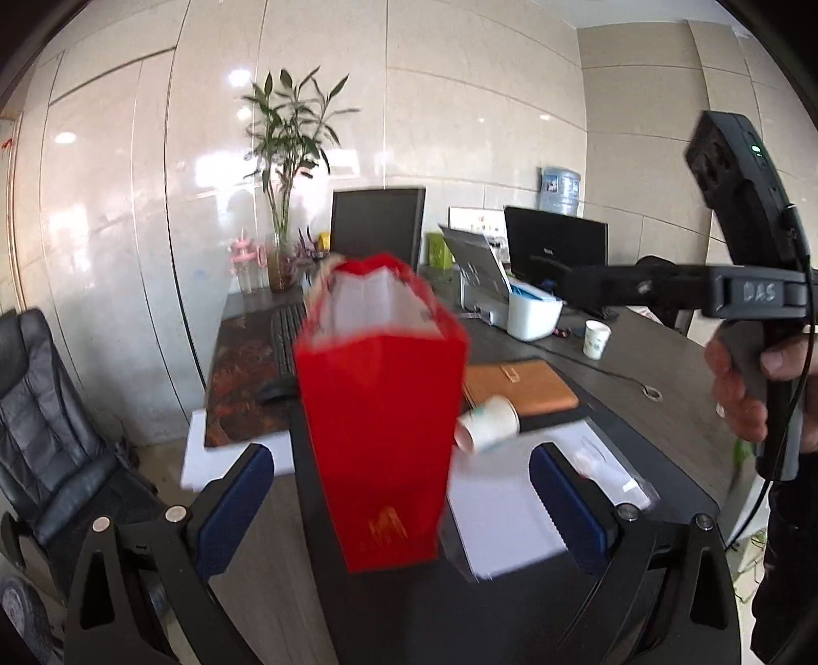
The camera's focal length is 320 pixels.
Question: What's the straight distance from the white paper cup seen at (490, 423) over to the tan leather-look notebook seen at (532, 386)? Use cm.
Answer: Roughly 18.9 cm.

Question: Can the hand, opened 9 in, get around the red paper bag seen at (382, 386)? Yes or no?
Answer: Yes

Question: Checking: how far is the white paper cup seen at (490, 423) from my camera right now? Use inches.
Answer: I'd estimate 17.4 in.

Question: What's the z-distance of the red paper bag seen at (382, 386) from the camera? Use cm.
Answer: It's 18.8 cm away.

